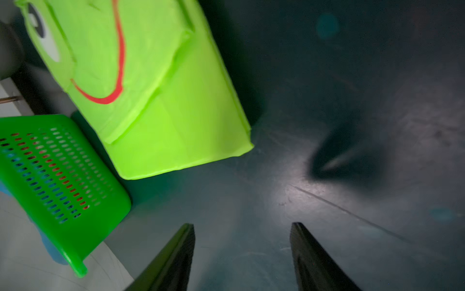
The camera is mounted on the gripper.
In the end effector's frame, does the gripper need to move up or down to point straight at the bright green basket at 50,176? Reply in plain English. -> To aim directly at the bright green basket at 50,176, the end effector must shift, in its own frame, down.
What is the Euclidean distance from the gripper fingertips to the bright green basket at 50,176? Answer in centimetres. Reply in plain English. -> The bright green basket at 50,176 lies roughly 28.7 cm from the fingertips.
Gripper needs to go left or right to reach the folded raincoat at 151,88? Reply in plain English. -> Horizontally, the folded raincoat at 151,88 is offset from the gripper to the left.
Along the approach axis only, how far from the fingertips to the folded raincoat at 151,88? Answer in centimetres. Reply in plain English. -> Looking down the gripper's axis, the fingertips are behind the folded raincoat at 151,88 by 6.6 cm.
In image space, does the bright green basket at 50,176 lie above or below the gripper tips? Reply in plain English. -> In the picture, the bright green basket at 50,176 is above the gripper tips.
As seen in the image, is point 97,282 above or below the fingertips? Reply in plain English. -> Point 97,282 appears below the fingertips in the image.
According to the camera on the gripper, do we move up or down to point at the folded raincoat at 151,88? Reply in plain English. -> In my own camera frame, to point at the folded raincoat at 151,88 I have to go up.
